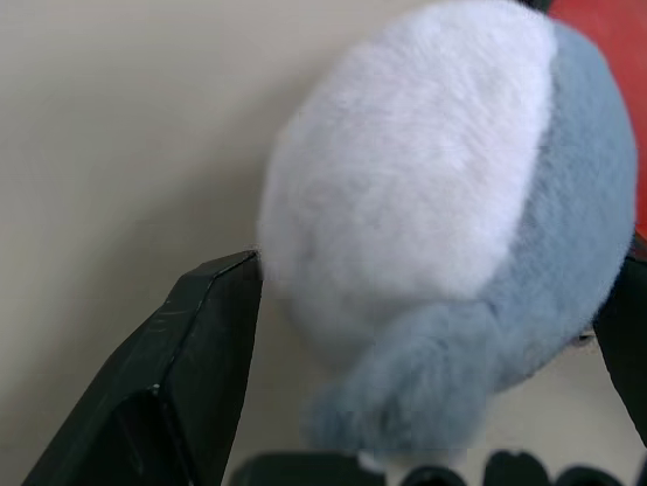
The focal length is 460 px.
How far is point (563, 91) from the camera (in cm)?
7.3
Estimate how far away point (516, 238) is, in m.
0.066
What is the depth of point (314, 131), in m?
0.075
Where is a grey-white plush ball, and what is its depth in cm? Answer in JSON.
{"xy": [450, 207], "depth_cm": 6.7}
